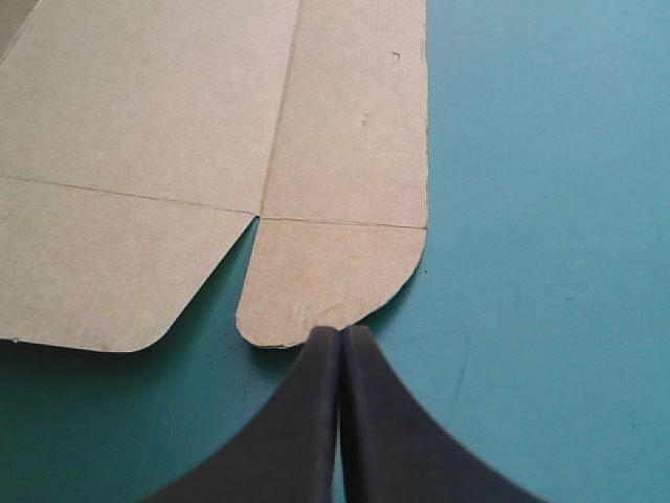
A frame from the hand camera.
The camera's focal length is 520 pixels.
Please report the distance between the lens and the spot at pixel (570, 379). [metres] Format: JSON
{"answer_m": 0.238}
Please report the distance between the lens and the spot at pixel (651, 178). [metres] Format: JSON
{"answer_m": 0.288}
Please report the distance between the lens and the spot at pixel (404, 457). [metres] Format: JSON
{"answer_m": 0.070}
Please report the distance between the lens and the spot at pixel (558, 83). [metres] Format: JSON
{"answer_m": 0.332}
